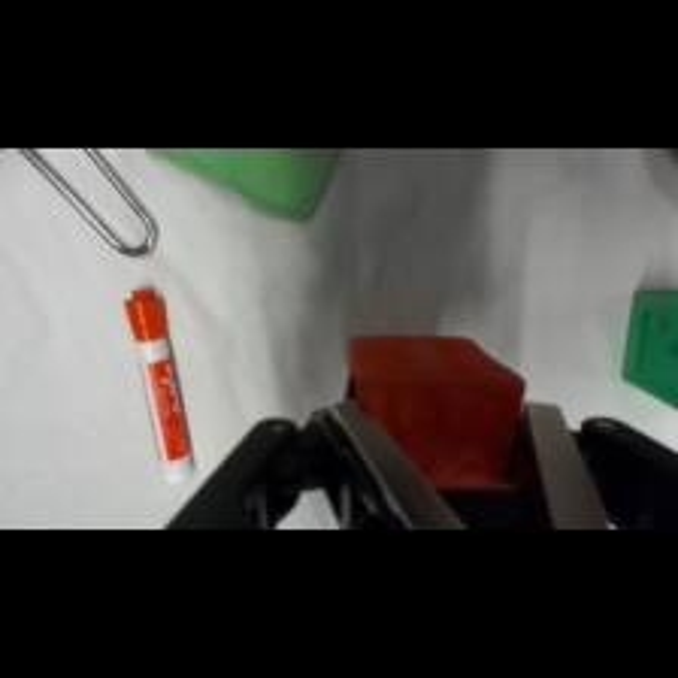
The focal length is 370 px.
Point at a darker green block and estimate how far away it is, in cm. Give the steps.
Pixel: (652, 364)
Opposite edges: (650, 295), (650, 391)
Size in the image = 391 - 295 = 96 px
Physical size ≈ 5.4 cm
Depth = focal length × physical size / size in the image = 370 × 5.4 / 96 = 20.8 cm
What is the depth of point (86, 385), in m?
0.233
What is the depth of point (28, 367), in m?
0.230
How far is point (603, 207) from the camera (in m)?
0.198
